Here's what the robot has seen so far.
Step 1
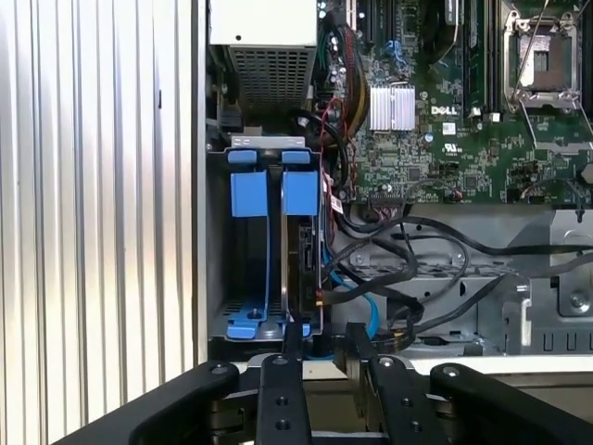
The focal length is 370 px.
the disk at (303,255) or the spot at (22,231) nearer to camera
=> The disk at (303,255).
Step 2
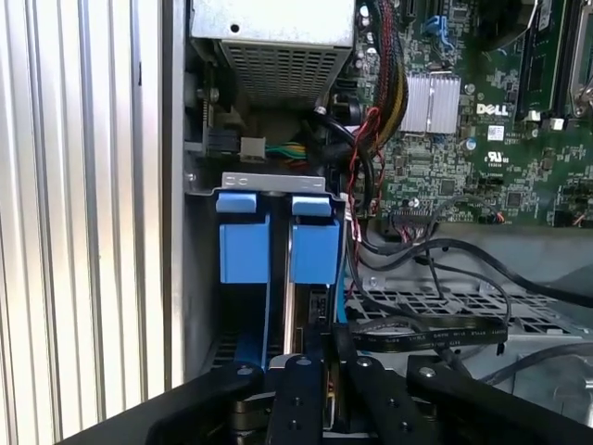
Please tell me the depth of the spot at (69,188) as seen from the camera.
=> ~30.5 cm.
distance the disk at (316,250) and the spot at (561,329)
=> ~19.5 cm.
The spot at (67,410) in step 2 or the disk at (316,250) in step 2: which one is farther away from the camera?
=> The spot at (67,410) in step 2.
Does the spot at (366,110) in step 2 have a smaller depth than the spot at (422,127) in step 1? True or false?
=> True.
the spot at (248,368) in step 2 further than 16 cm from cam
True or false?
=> False.
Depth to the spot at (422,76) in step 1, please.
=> ~36.2 cm.
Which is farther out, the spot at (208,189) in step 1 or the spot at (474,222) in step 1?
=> The spot at (474,222) in step 1.
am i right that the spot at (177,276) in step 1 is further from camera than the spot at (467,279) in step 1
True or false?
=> True.
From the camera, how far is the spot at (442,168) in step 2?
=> ~29.7 cm.
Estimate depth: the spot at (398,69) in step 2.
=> ~21.8 cm.
